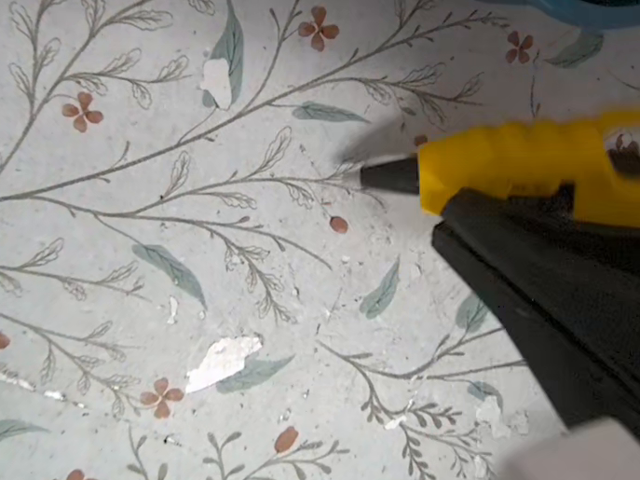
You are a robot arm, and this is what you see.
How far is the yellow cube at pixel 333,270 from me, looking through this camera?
no yellow cube visible
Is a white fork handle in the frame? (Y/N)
N
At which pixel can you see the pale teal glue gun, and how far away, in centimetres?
not in view
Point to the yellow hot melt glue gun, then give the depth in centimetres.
615,163, 20.5 centimetres
